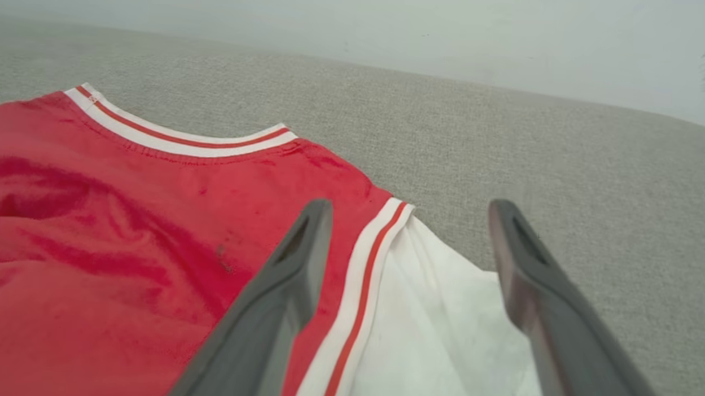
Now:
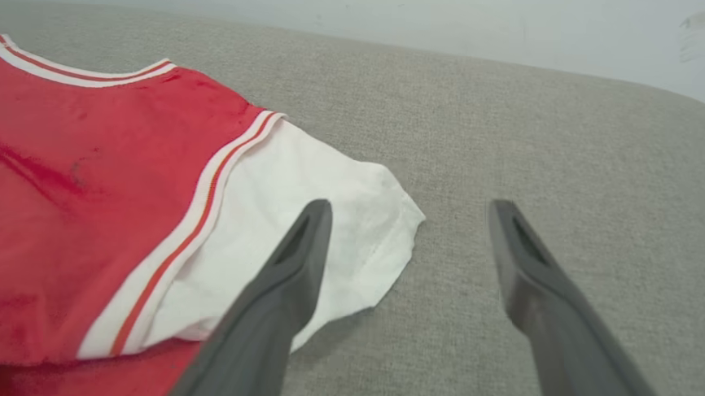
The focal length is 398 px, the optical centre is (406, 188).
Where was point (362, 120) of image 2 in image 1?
[395, 152]
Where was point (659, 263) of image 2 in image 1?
[687, 301]
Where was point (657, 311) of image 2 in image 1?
[687, 350]
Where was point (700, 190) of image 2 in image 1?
out of view
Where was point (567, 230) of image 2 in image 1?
[597, 267]
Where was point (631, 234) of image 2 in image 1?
[659, 272]
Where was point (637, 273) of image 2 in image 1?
[666, 312]
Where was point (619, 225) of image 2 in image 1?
[648, 262]
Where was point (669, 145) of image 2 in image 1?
[694, 180]
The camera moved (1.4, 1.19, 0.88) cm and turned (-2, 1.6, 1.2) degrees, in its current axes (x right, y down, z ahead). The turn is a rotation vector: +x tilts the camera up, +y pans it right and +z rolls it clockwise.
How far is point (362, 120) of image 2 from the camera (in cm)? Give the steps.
Same point in image 1: (395, 152)
Lens distortion: small
Corrected for the turn = (395, 152) rotated by (2, -1.6, -1.2) degrees = (383, 138)
Disparity in x = 383 - 362 = 21 px
Pixels from centre = 383 - 406 = -23 px
Depth = (focal length * move right - pixels from centre * move ahead) / disparity = (398 * 1.4 - (-23) * 0.88) / 21 = (557.2 - (-20.24)) / 21 = 577.44 / 21 = 27.5 cm
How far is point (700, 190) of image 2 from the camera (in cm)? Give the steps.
Same point in image 1: out of view, so can't triangulate
Depth ≈ 27.4 cm
